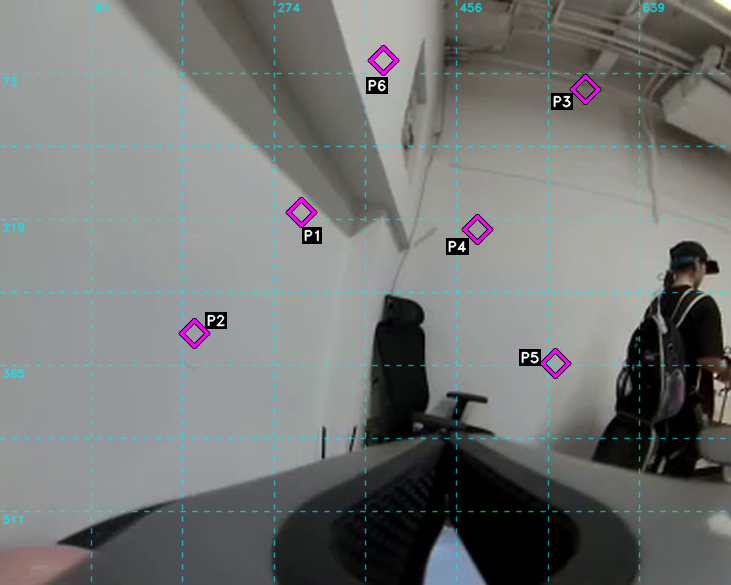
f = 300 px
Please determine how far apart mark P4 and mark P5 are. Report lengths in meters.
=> Roughly 0.99 m
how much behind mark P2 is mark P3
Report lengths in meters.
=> Roughly 1.18 m
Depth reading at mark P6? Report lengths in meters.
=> Roughly 0.62 m
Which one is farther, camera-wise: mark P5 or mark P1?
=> Mark P5
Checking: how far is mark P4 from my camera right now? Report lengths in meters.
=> Roughly 1.74 m
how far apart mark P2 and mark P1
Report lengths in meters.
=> Roughly 0.42 m
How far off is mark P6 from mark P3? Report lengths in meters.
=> Roughly 2.23 m
